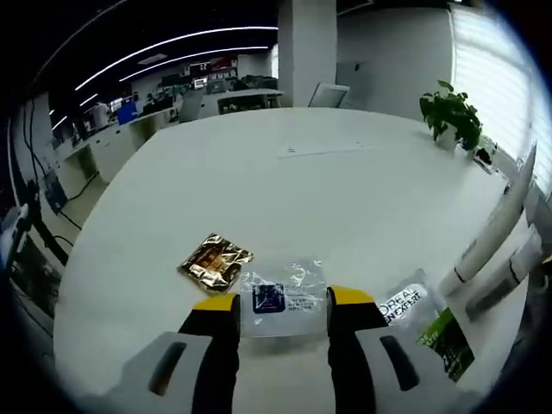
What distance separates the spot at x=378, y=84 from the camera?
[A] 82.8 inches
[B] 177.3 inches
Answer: A
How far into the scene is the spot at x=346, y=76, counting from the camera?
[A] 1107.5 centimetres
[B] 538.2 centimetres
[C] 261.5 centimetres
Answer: C
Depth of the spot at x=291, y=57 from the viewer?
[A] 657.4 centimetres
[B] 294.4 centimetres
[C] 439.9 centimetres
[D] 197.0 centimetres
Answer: D
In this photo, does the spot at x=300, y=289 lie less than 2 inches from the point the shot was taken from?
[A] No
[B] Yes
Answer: A
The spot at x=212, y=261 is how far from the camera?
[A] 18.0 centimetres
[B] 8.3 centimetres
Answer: A
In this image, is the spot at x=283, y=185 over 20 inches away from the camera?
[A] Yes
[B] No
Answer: B
